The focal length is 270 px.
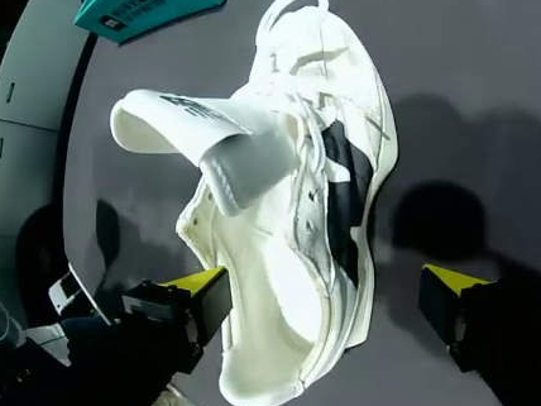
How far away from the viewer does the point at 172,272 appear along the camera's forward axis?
0.336 metres

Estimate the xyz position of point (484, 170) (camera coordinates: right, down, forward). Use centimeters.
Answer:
(15.5, -2.1, 15.0)

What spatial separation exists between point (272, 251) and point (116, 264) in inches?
16.15

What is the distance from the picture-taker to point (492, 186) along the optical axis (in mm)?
147

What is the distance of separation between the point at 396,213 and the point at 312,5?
0.731ft

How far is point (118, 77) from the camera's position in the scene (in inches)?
17.85

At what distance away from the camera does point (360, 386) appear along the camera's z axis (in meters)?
0.206

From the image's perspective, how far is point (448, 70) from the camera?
15.8 centimetres

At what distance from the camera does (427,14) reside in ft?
0.528

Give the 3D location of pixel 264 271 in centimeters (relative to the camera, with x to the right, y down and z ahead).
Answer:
(-0.5, 4.5, 17.3)

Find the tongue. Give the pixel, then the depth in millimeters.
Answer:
(162,118), 71 millimeters

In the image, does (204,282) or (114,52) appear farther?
(114,52)

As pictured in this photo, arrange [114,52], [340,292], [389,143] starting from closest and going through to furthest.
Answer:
1. [340,292]
2. [389,143]
3. [114,52]

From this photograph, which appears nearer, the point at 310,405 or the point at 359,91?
the point at 359,91

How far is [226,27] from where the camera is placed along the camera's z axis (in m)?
0.284

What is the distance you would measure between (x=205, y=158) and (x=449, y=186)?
176 mm

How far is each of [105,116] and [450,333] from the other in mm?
618

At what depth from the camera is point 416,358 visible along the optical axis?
17.9cm
